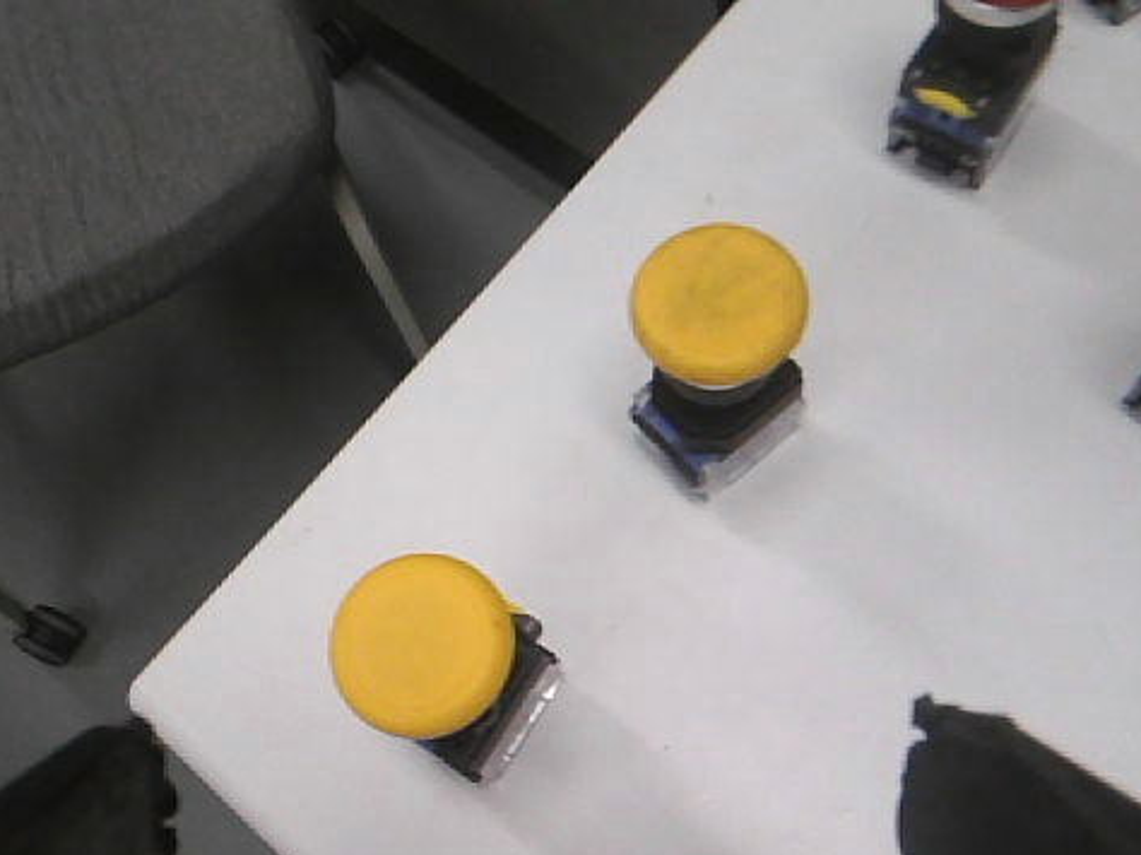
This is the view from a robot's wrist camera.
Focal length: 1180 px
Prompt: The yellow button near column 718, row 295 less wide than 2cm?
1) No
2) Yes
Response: 1) No

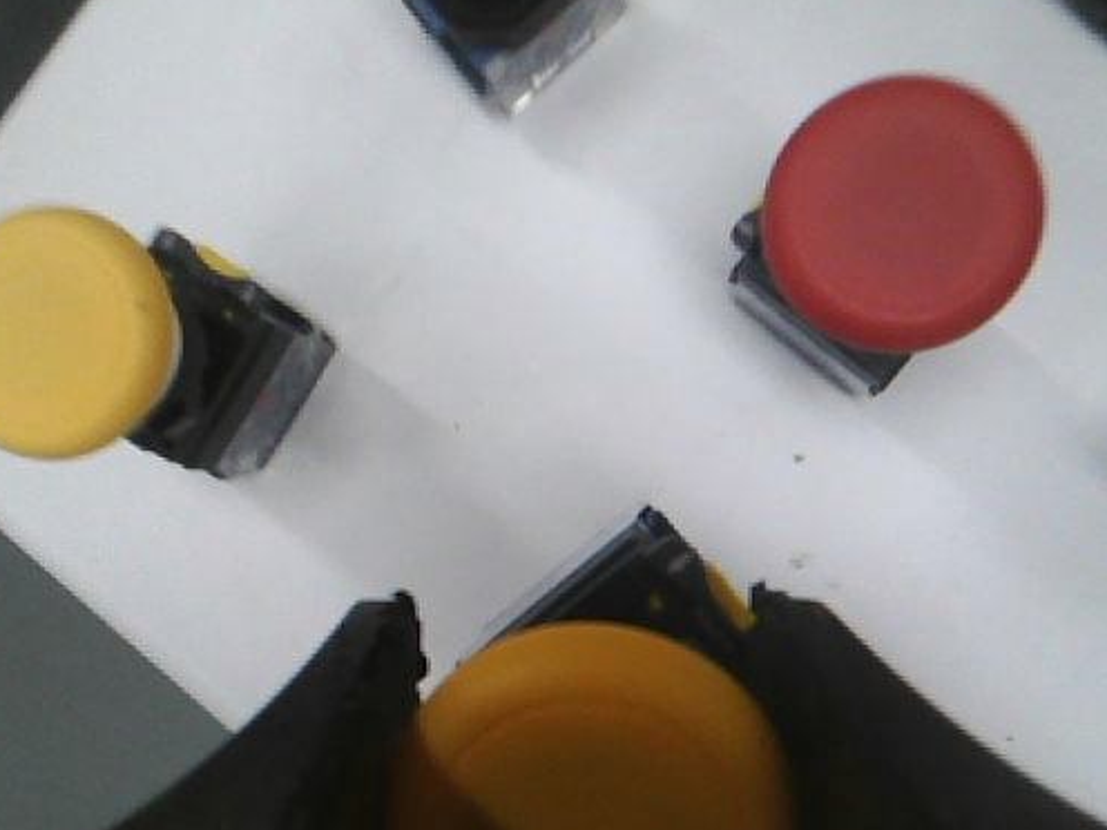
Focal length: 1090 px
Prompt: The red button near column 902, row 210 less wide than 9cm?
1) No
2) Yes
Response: 2) Yes

